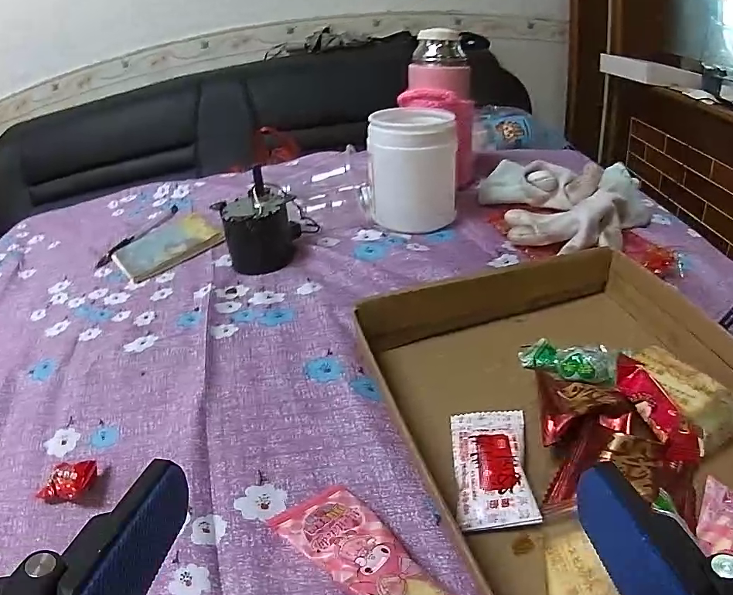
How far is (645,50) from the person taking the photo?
1115 mm

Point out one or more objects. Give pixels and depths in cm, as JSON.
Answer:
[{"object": "pink flask", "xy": [442, 102], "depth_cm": 47.1}, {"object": "pink snack packet", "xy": [375, 569], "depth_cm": 16.5}, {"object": "small red candy", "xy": [67, 481], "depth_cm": 20.7}, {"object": "notebook", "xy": [170, 249], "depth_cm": 45.1}, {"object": "white jar", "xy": [411, 169], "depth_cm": 41.4}, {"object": "black cup", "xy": [259, 233], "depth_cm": 38.8}]

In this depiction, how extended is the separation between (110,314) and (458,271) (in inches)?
11.67

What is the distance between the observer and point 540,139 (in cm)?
116.1

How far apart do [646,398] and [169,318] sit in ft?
1.098

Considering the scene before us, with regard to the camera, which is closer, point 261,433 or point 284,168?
point 261,433

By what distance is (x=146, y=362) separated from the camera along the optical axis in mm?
305

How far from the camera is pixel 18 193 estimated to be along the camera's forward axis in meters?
1.263

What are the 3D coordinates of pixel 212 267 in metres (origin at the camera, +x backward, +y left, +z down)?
(-0.422, 0.142, -0.028)

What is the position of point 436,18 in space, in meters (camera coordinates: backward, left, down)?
(-1.486, -0.241, -1.011)

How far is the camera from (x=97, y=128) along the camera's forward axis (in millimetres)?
1284

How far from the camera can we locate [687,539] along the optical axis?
0.064 meters

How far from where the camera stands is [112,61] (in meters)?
1.368

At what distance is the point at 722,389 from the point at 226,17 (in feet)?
5.568

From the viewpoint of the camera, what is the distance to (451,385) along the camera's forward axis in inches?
10.61

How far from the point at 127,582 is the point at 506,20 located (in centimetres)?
189.7

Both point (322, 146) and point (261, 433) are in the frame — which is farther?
point (322, 146)

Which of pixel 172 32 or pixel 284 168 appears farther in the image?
pixel 172 32
